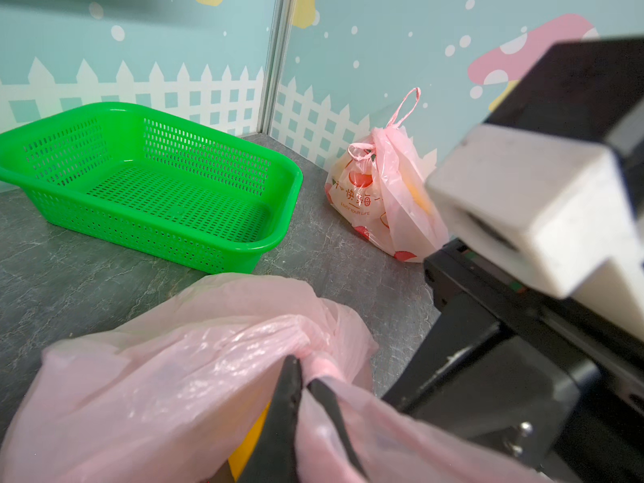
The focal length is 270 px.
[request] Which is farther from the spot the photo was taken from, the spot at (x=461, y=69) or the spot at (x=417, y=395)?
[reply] The spot at (x=461, y=69)
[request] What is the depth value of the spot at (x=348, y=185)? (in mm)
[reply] 528 mm
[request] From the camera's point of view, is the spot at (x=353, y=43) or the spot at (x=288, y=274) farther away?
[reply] The spot at (x=353, y=43)
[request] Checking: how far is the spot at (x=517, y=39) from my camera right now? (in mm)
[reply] 502 mm
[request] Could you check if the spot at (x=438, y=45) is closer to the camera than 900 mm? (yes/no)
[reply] Yes
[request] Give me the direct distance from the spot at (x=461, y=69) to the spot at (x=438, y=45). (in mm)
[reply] 65 mm
